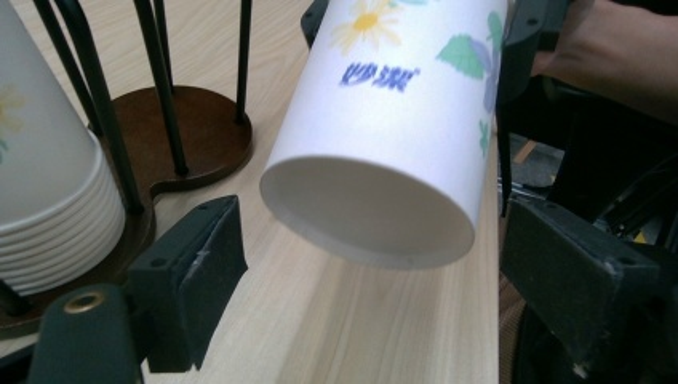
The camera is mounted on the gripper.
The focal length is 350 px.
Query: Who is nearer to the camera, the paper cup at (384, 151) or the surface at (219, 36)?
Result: paper cup at (384, 151)
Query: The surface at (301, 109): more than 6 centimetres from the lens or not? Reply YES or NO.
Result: YES.
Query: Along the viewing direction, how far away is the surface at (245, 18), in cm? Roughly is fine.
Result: 21
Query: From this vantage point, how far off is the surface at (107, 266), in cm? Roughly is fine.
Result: 17
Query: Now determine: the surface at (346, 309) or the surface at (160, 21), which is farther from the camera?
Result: surface at (160, 21)
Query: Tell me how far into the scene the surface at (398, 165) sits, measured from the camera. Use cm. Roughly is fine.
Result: 7
